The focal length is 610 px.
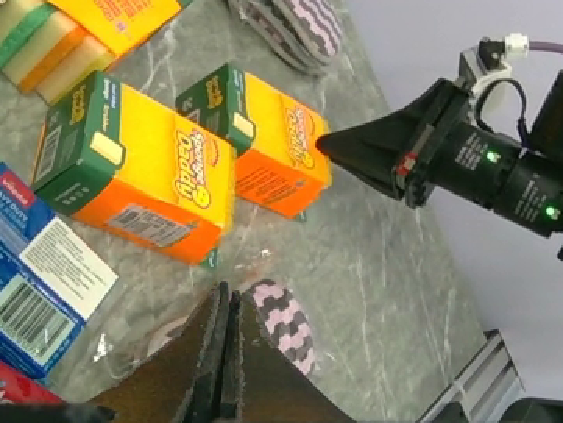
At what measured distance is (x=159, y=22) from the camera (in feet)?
1.42

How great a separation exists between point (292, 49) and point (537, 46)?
240 millimetres

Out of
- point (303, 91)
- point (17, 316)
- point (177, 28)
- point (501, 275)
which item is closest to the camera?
point (17, 316)

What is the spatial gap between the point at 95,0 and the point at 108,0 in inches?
0.43

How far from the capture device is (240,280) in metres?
0.51

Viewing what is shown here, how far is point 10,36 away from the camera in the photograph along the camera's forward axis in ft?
1.21

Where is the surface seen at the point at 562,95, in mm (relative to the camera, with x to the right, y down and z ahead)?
(195, -80, 432)

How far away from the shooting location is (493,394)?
0.78 metres

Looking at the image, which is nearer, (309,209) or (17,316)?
(17,316)

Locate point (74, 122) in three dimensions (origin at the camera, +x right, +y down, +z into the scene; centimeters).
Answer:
(-12.9, -5.5, 37.5)

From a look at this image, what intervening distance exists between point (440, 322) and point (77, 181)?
1.694 ft

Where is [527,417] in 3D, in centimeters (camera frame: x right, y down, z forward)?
(22.0, 18.4, 54.5)

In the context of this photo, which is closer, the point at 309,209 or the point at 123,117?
the point at 123,117

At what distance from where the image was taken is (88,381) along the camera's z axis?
377 mm

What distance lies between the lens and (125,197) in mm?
380

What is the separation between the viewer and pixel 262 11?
623mm

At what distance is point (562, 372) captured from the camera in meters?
0.81

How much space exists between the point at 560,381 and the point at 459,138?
19.36 inches

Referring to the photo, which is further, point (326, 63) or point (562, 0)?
point (562, 0)

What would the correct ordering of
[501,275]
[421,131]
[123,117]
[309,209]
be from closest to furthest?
[123,117], [421,131], [309,209], [501,275]

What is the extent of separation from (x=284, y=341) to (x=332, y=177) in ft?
0.90

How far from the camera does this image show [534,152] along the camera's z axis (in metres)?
0.46

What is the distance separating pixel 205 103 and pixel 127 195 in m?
0.14
